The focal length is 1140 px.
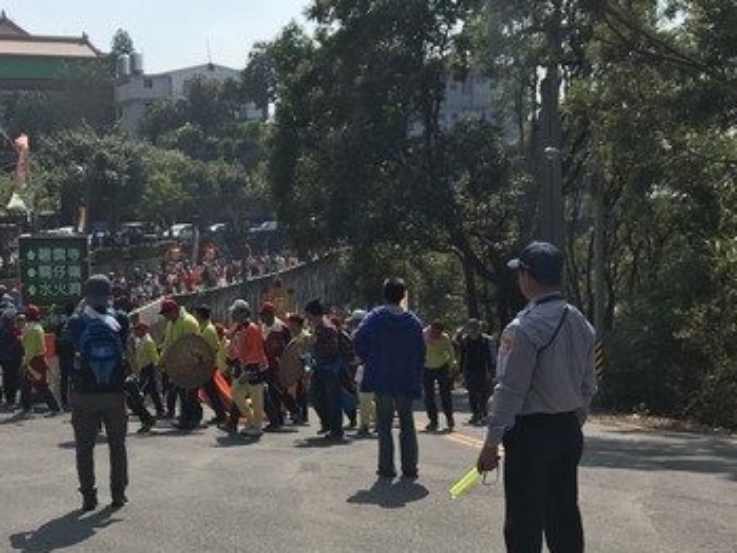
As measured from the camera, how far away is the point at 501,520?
26.6ft

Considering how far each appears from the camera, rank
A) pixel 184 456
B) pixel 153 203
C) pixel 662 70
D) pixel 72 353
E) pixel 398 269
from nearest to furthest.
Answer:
pixel 72 353 < pixel 184 456 < pixel 662 70 < pixel 398 269 < pixel 153 203

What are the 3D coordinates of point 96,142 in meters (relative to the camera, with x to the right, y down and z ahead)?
(-19.01, -9.39, 78.61)

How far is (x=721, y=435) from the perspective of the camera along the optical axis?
1904 centimetres

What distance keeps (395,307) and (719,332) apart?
45.0ft

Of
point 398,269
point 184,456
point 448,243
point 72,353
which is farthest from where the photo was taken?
point 398,269

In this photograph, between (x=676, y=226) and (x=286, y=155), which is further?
(x=286, y=155)

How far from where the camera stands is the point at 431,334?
641 inches

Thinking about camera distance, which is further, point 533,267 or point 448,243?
point 448,243

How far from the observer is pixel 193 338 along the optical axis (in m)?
14.8

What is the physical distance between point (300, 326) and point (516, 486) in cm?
1062

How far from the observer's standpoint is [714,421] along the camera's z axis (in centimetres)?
2169

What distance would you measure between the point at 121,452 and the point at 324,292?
1833 inches

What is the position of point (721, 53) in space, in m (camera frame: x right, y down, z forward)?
(5.87, -3.71, 19.91)

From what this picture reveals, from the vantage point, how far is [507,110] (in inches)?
1667

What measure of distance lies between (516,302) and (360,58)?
30.4ft

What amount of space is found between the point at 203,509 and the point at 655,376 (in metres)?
17.3

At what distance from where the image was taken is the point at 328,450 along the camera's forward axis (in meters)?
12.6

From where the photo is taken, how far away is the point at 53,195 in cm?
7302

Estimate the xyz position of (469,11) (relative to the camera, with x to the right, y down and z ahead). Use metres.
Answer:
(3.04, -8.05, 35.56)

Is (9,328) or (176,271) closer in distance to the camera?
(9,328)

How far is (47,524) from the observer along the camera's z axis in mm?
8263

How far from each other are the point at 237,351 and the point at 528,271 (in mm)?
9594
